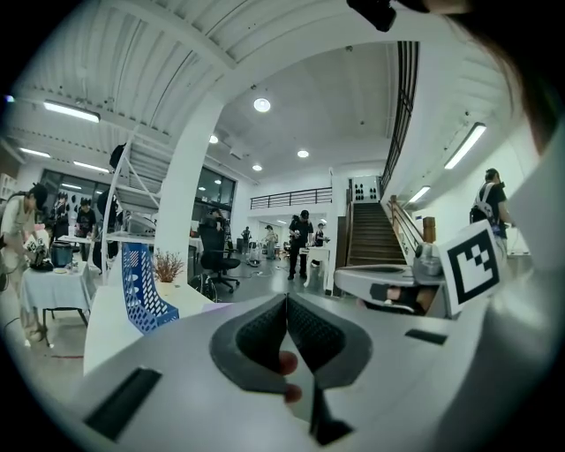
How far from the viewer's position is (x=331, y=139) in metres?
5.340

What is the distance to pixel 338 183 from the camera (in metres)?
2.305

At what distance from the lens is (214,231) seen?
2.177 metres

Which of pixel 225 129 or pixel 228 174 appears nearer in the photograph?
pixel 225 129

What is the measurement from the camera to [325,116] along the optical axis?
4.255 meters

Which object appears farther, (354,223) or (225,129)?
(225,129)

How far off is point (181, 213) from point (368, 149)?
23.674 feet

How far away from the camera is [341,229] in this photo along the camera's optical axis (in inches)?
82.35

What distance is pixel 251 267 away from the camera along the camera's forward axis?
12.315ft

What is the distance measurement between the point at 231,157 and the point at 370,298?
7.950 m

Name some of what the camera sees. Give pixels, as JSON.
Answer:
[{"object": "file holder", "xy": [142, 287]}]

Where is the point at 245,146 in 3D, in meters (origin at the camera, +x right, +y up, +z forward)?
(-1.938, 4.033, 5.959)

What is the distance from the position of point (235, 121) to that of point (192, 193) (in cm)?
566.3

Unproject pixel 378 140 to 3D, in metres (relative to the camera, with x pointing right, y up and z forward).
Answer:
(4.281, 3.915, 4.720)

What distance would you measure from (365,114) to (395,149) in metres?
2.436

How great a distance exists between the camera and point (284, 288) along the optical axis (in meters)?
2.295

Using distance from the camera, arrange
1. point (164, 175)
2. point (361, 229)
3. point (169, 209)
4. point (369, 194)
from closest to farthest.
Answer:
point (169, 209)
point (164, 175)
point (361, 229)
point (369, 194)

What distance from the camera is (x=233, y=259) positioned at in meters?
2.140
